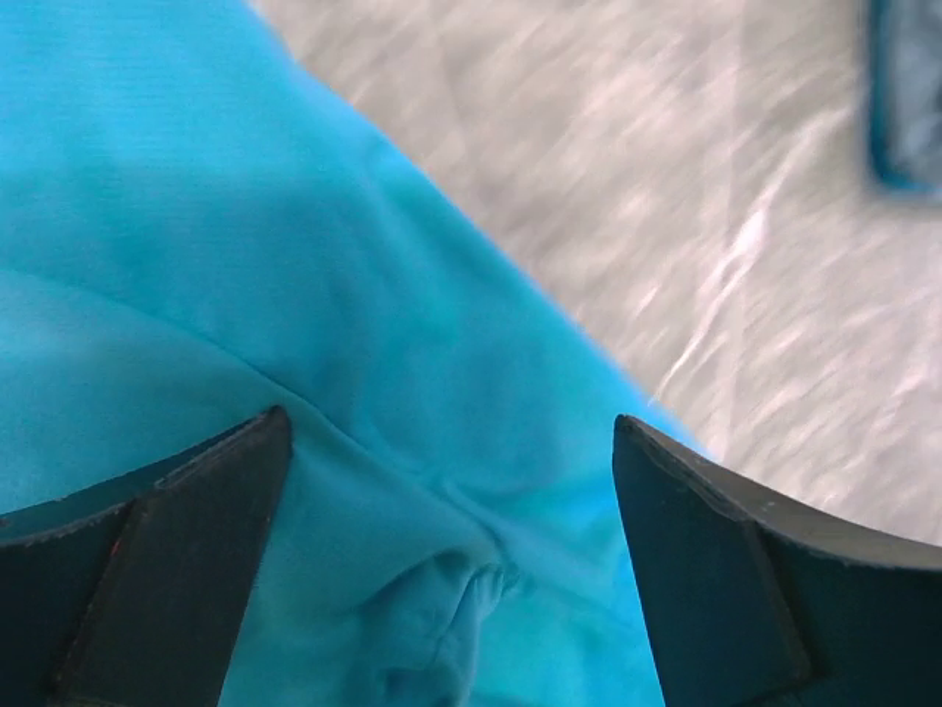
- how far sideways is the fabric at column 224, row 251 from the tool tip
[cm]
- Left: 5.5 cm.
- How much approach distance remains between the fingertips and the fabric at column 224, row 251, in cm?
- Around 2.8 cm.
